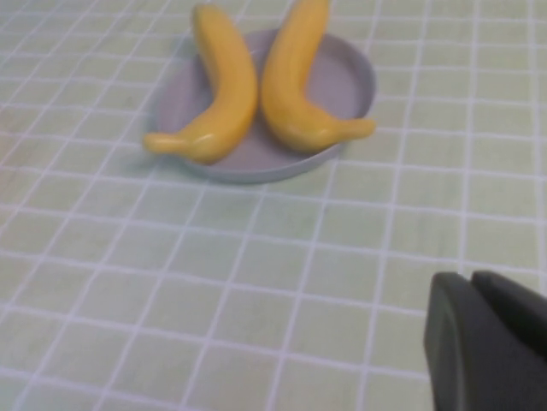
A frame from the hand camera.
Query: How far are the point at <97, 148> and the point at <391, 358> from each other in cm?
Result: approximately 32.2 cm
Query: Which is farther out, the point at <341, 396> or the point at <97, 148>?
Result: the point at <97, 148>
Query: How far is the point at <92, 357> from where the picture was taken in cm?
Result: approximately 34.4 cm
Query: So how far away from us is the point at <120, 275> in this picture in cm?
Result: approximately 38.4 cm
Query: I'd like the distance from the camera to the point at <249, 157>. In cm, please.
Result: approximately 45.0 cm
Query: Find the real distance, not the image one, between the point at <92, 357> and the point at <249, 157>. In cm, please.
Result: approximately 20.4 cm
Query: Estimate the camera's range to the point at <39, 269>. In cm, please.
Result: approximately 39.5 cm
